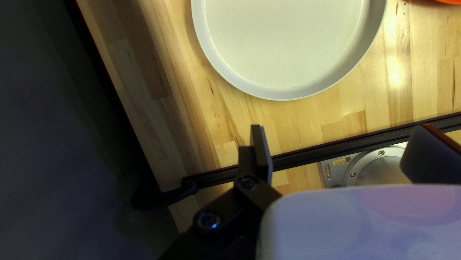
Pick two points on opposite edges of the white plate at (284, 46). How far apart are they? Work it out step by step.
True size ≈ 22.5 cm
Edges: (203, 50), (367, 50)
Apparent size = 367 − 203 = 164 px
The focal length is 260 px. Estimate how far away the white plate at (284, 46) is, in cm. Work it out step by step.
Depth = focal length × true size ÷ apparent size = 260 × 22.5 ÷ 164 = 35.7 cm
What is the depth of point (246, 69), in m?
0.373
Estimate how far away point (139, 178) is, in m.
0.500
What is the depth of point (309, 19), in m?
0.350
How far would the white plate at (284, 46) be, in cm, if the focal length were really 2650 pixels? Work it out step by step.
Depth = focal length × true size ÷ apparent size = 2650 × 22.5 ÷ 164 = 363.6 cm
